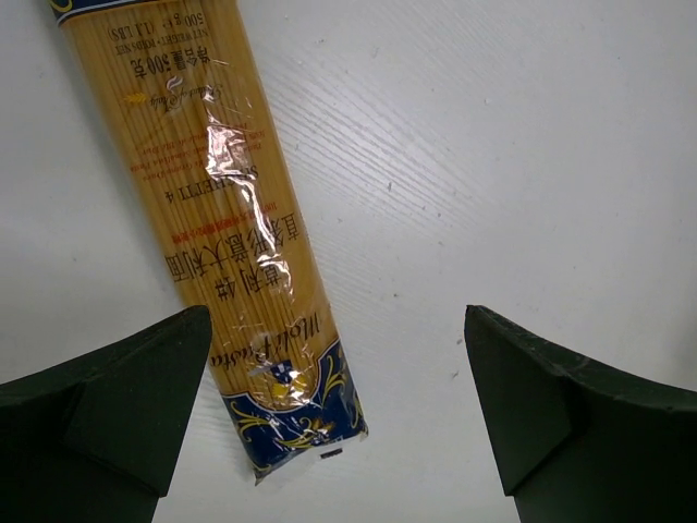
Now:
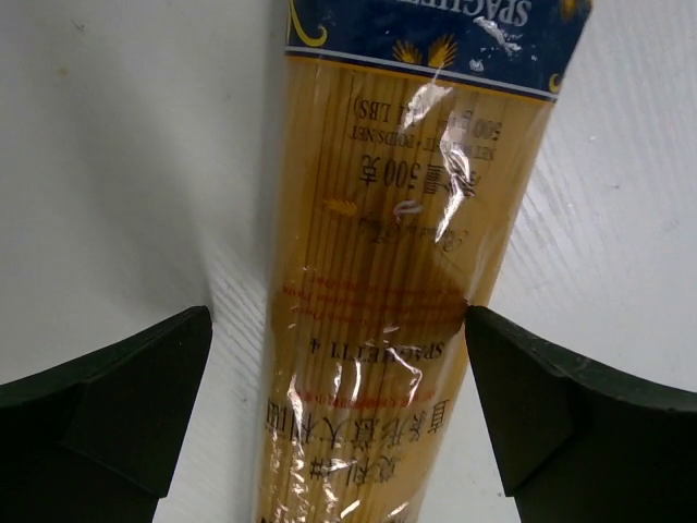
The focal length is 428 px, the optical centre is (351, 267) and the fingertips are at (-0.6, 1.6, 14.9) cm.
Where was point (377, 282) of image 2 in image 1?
[184, 136]
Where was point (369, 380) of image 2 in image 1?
[217, 205]
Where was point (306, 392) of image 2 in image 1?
[182, 234]
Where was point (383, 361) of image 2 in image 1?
[217, 187]
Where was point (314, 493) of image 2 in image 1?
[230, 312]
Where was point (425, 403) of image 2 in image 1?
[269, 214]
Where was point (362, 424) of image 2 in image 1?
[231, 241]
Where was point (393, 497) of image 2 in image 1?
[292, 295]
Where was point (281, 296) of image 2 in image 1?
[133, 174]
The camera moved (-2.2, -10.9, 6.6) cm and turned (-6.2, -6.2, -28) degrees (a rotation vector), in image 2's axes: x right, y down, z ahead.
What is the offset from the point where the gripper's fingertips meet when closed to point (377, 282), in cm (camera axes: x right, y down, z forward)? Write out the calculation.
Match in image 1: (184, 136)
Lens distortion: small
With the camera's turn undone = (184, 136) rotated by (6.2, 6.2, 28) degrees = (320, 35)
Disparity in y = 35 - 282 = -247 px
Pixels from centre = 35 - 267 = -232 px
Depth = (focal length * move down - pixels from centre * move ahead) / disparity = (428 * (-10.9) - (-232) * 6.6) / (-247) = (-4665.2 - (-1531.2)) / (-247) = -3134 / (-247) = 12.7 cm
Right of the camera = (x - centre x) * depth / focal length = (377 - 351) * 12.7 / 428 = 0.8 cm
Down from the camera = (y - centre y) * depth / focal length = (282 - 267) * 12.7 / 428 = 0.4 cm
Offset = (right, down, depth) - fingertips = (0.8, 0.4, 12.7) - (-0.6, 1.6, 14.9) = (1.4, -1.2, -2.2) cm
Is that point where the fingertips would close? no
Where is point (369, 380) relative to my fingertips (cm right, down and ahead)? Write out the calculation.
Match in image 1: (217, 205)
Lens distortion: small
With the camera's turn undone = (217, 205) rotated by (6.2, 6.2, 28) degrees = (317, 115)
Disparity in y = 115 - 380 = -265 px
Pixels from centre = 115 - 267 = -152 px
Depth = (focal length * move down - pixels from centre * move ahead) / disparity = (428 * (-10.9) - (-152) * 6.6) / (-265) = (-4665.2 - (-1003.2)) / (-265) = -3662 / (-265) = 13.8 cm
Right of the camera = (x - centre x) * depth / focal length = (369 - 351) * 13.8 / 428 = 0.6 cm
Down from the camera = (y - centre y) * depth / focal length = (380 - 267) * 13.8 / 428 = 3.6 cm
Offset = (right, down, depth) - fingertips = (0.6, 3.6, 13.8) - (-0.6, 1.6, 14.9) = (1.2, 2.0, -1.1) cm
Is that point where the fingertips would close? yes
